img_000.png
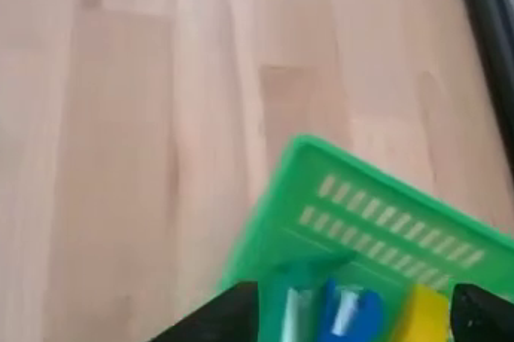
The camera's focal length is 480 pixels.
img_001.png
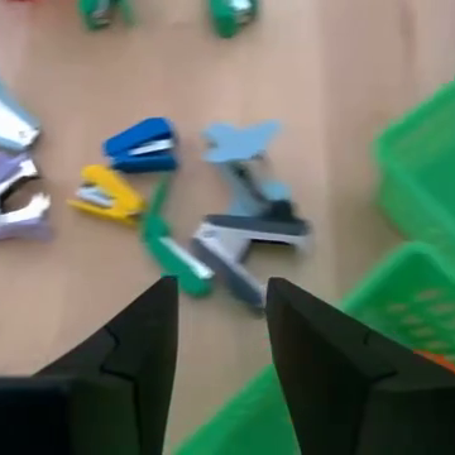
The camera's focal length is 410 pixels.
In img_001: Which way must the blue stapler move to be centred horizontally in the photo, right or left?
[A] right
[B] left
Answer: A
